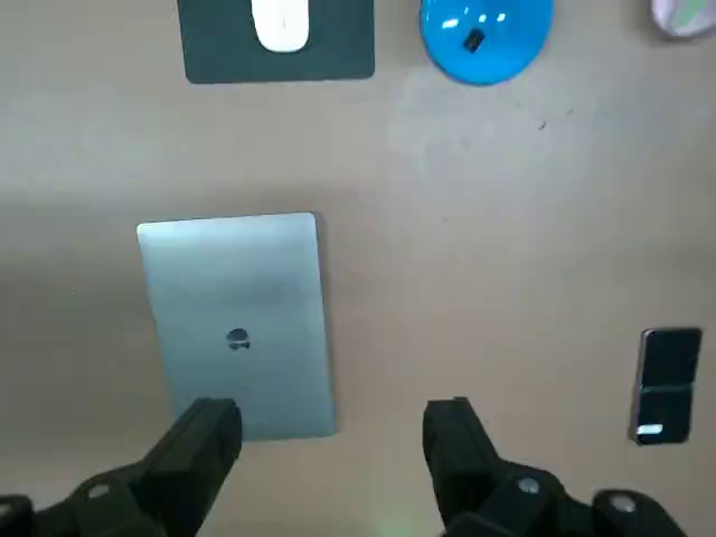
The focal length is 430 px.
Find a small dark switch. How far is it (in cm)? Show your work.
Pixel: (669, 349)
Edge pixels: (636, 382), (693, 389)
Span in the image = sqrt((693 - 636)^2 + (389 - 382)^2) = 57 px
True span: about 7.7 cm
Distance from the camera = focal length * true span / span in the image = 430 * 7.7 / 57 = 58.1 cm
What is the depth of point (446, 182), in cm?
50.5
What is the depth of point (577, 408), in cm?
57.7
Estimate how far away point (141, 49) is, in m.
0.467
